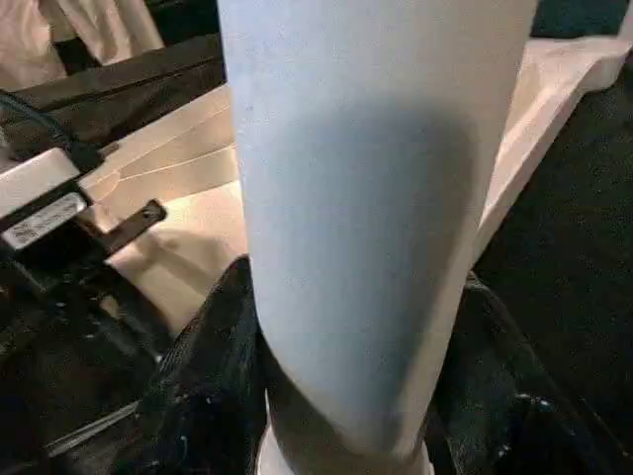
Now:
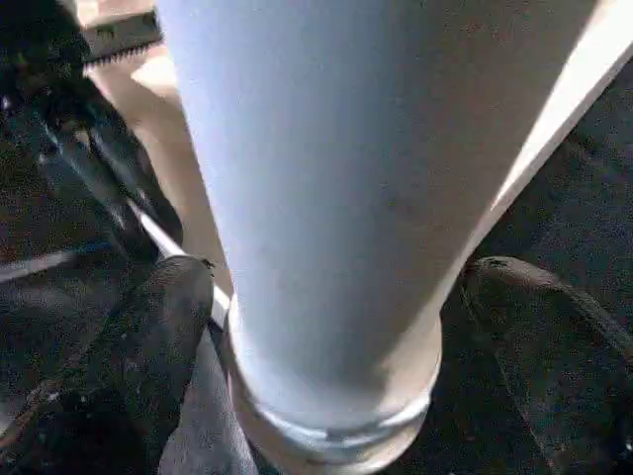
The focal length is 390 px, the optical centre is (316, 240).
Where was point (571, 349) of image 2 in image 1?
on the gripper
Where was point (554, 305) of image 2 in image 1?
on the gripper
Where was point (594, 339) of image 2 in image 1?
on the gripper
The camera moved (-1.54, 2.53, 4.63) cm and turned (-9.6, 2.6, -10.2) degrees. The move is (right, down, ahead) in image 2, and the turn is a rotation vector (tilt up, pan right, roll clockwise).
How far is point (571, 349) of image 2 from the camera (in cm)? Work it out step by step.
In image 1: it moves with the camera, so can't triangulate
Depth ≈ 6.6 cm
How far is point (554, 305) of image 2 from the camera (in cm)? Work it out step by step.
In image 1: it moves with the camera, so can't triangulate
Depth ≈ 7.1 cm
